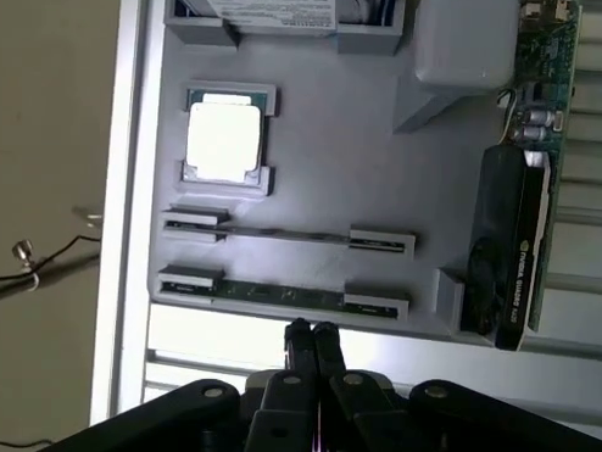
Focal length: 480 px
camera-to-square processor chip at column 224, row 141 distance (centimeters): 27.5
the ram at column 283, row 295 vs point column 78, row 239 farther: point column 78, row 239
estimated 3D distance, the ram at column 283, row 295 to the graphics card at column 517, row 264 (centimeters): 12.6
